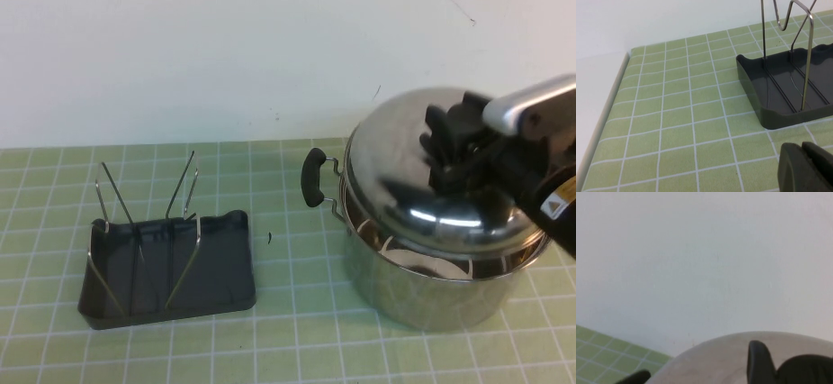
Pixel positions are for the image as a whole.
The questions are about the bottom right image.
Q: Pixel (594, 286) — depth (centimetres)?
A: 45 centimetres.
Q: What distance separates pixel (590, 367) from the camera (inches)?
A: 16 inches.
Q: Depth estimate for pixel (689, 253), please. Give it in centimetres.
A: 35 centimetres.
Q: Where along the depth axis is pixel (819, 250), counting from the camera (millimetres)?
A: 284 millimetres.
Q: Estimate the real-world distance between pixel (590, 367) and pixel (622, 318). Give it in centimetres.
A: 10 centimetres.
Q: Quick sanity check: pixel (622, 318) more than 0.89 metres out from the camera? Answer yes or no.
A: No.
